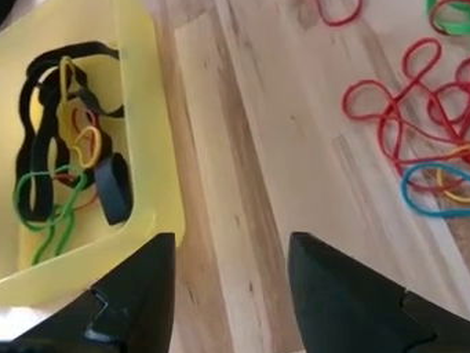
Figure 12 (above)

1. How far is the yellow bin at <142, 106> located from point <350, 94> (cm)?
13.8cm.
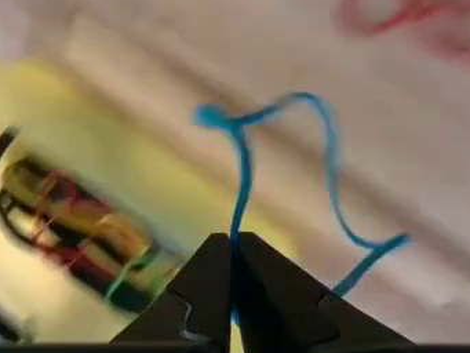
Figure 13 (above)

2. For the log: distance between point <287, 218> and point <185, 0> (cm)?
13.8cm.
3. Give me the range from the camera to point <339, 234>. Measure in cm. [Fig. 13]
26.6cm.
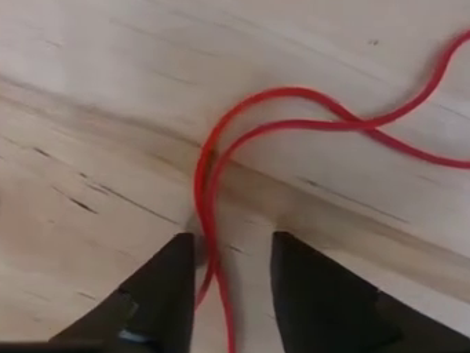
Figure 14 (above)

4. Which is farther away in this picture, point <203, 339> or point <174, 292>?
Point <203, 339>.
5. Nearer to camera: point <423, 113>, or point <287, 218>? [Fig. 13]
Point <423, 113>.
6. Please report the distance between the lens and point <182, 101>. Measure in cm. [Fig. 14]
9.1cm.
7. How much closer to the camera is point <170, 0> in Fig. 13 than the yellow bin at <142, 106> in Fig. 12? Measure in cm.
6.4cm.
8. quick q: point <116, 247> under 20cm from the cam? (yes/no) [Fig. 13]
No.
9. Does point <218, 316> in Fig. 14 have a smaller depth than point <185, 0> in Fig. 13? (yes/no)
Yes.
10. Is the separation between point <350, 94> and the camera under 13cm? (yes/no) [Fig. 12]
No.
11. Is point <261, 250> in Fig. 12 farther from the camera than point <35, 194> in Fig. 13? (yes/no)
No.
